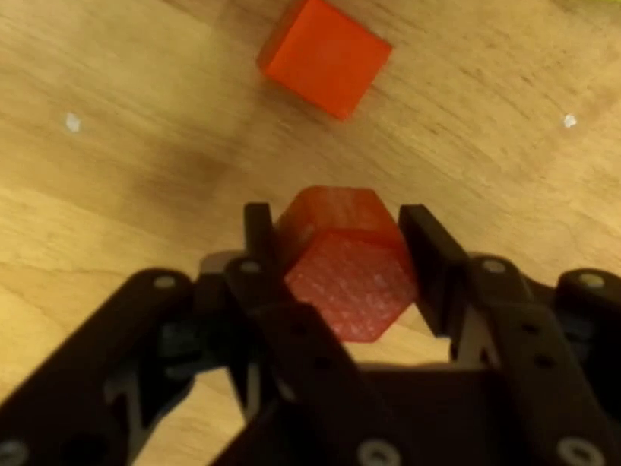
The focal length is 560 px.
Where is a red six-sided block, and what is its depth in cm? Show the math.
Pixel: (353, 287)
Endpoints: (291, 202), (404, 311)
Size in the image = √((404 − 291)² + (311 − 202)²) = 157 px
True size ≈ 4.2 cm
Distance from the camera = focal length × true size ÷ size in the image = 560 × 4.2 ÷ 157 = 15.0 cm
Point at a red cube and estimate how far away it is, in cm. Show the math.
Pixel: (329, 60)
Endpoints: (297, 95), (349, 16)
Size in the image = √((349 − 297)² + (95 − 16)²) = 95 px
True size ≈ 2.8 cm
Distance from the camera = focal length × true size ÷ size in the image = 560 × 2.8 ÷ 95 = 16.5 cm
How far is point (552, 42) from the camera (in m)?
0.196
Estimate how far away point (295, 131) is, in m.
0.198
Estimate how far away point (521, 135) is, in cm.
21.0
